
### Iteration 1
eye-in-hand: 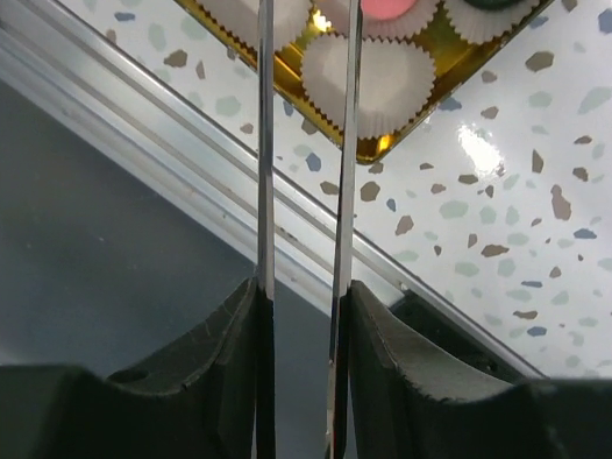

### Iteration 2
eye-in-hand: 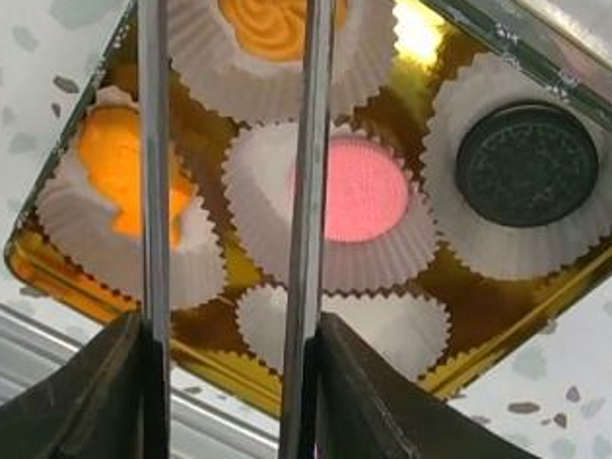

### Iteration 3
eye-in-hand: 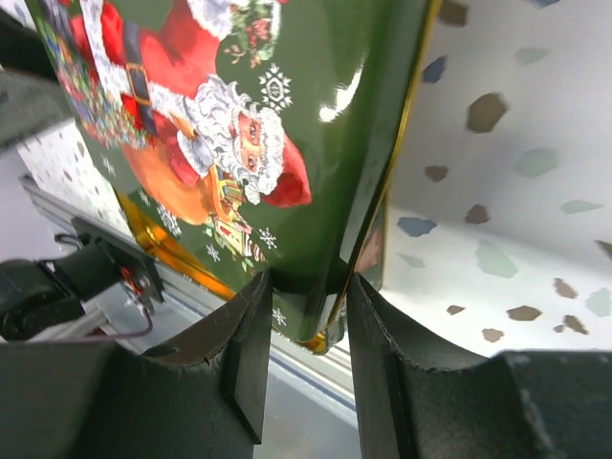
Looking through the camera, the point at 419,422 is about 5.8 cm away.
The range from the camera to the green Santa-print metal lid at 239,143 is 11.4 cm.
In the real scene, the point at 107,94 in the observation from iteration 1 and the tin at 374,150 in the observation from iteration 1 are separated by 22.2 cm, point to point.
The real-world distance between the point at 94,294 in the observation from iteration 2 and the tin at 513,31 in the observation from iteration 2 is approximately 18.1 cm.
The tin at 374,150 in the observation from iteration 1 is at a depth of 30.3 cm.
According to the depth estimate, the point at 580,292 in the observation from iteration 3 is 14.5 cm from the camera.
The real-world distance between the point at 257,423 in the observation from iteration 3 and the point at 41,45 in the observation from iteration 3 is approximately 27.9 cm.
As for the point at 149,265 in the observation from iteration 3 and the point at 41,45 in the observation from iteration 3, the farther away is the point at 149,265 in the observation from iteration 3.
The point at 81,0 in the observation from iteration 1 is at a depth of 33.2 cm.
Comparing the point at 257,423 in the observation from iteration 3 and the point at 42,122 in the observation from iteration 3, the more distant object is the point at 42,122 in the observation from iteration 3.
